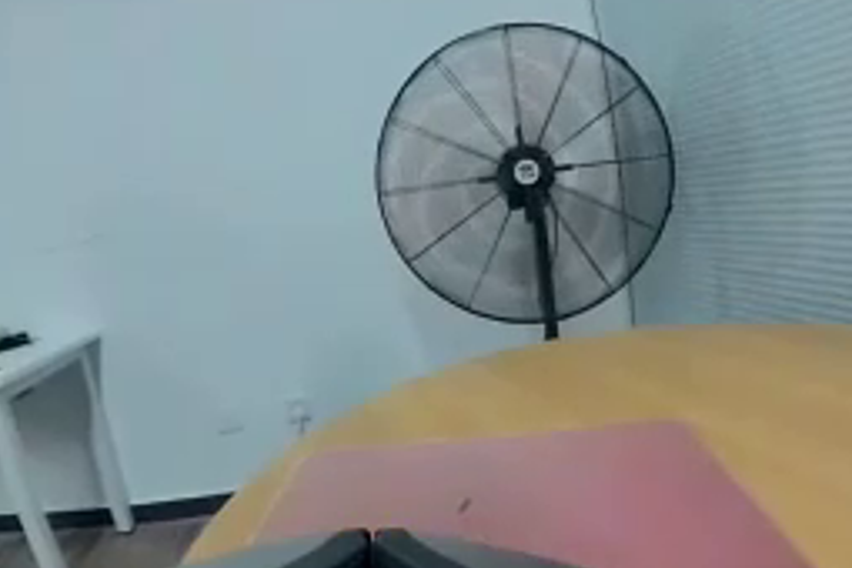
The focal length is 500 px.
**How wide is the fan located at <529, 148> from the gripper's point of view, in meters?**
0.746 meters

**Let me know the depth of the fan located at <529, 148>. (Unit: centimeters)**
122.2 centimeters

